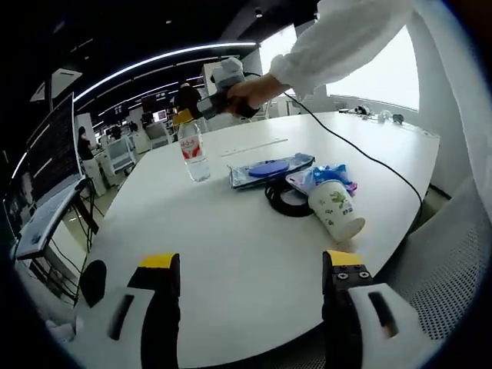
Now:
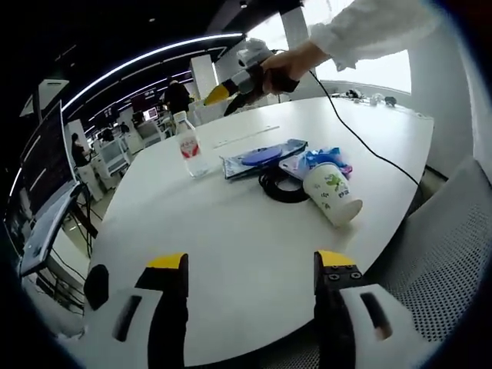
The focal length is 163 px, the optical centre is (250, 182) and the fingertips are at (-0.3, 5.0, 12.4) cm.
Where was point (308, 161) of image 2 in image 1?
[314, 177]
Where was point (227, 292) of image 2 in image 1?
[226, 298]
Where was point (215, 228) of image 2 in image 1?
[218, 235]
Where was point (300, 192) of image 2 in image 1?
[304, 207]
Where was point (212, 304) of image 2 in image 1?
[210, 308]
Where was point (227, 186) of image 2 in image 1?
[232, 195]
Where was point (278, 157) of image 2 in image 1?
[285, 171]
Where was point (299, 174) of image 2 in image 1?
[305, 189]
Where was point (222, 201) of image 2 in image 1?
[226, 209]
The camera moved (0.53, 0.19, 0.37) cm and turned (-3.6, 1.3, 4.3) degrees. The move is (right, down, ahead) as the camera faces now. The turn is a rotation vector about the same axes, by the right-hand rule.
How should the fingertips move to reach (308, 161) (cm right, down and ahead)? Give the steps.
Match in image 1: (314, 177)
Lens distortion: small
Corrected for the turn = (314, 177) rotated by (3.6, -1.3, -4.3) degrees = (309, 162)
Disparity in x = 309 - 308 = 1 px, too small to triangulate
Depth by eye: about 27.2 cm
Right of the camera: about 10.1 cm
Down from the camera: about -3.7 cm
From the fingertips = (right, down, depth) - fingertips = (10.1, -3.7, 27.2) - (-0.3, 5.0, 12.4) = (10.4, -8.7, 14.8) cm
Between the fingers? no
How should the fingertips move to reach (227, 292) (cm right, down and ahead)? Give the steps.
Match in image 1: (226, 298)
Lens distortion: too large to triangulate
Depth by eye: about 16.4 cm
Right of the camera: about -2.8 cm
Down from the camera: about 13.4 cm
From the fingertips = (right, down, depth) - fingertips = (-2.8, 13.4, 16.4) - (-0.3, 5.0, 12.4) = (-2.5, 8.4, 4.0) cm
Between the fingers? no
